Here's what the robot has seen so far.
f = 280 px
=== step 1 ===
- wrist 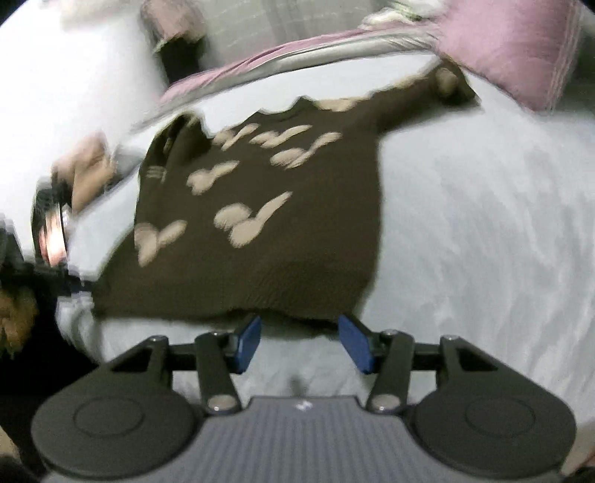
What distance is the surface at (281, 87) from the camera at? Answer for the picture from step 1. 82.5 cm
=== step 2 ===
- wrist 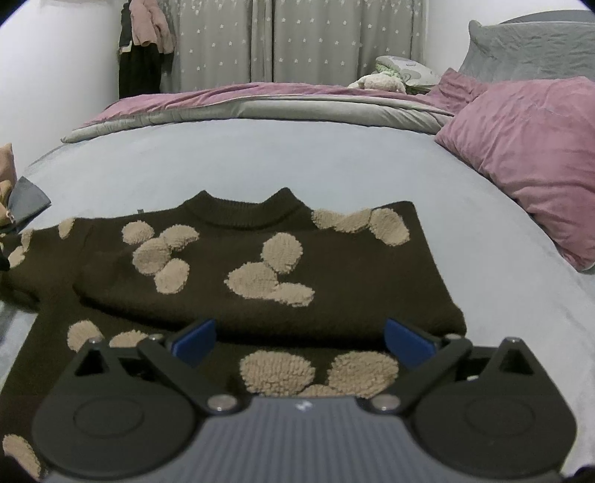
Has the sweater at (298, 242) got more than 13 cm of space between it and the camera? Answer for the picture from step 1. yes
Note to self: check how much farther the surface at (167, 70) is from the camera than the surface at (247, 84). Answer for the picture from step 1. 102.3 cm
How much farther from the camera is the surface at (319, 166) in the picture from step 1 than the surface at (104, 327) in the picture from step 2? 15.3 cm
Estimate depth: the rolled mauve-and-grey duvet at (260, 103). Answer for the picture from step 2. 84.1 cm
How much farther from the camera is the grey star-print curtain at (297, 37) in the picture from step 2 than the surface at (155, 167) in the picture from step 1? 120.9 cm
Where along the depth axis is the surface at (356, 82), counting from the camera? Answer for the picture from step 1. 64.7 cm
